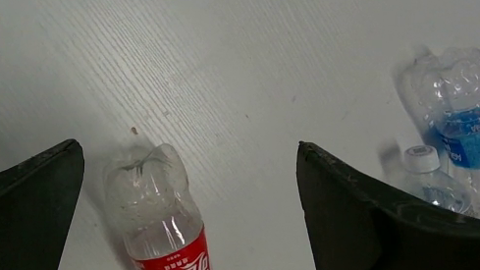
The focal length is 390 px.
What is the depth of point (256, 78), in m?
0.35
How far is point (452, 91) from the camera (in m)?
0.42
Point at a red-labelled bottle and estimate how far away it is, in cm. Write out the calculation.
Pixel: (151, 208)
Edges: (133, 260), (204, 236)
Span in the image = √((204 - 133)² + (260 - 236)²) = 75 px
True span ≈ 5.3 cm
Depth = focal length · true span / span in the image = 390 · 5.3 / 75 = 27.6 cm
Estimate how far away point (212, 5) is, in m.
0.33
